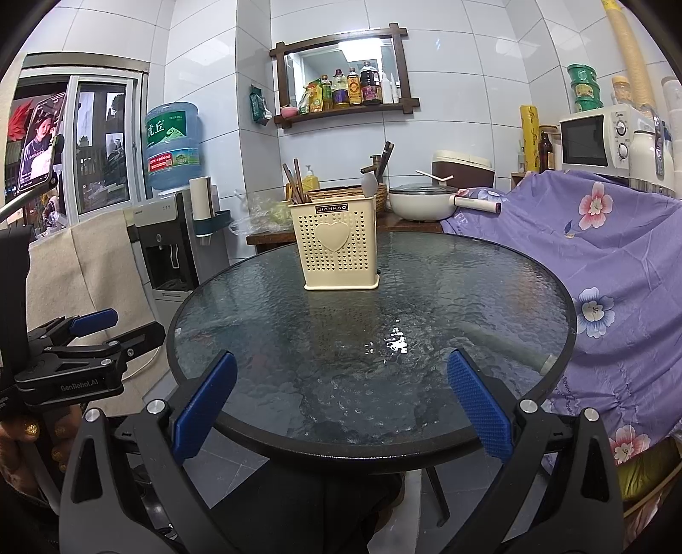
Given point (454,376) and point (436,99), the farther one from the lens is point (436,99).
Given point (456,359) and point (211,454), the farther one from the lens is point (211,454).
Given point (215,95) and point (335,59), the farther one from the lens is point (335,59).
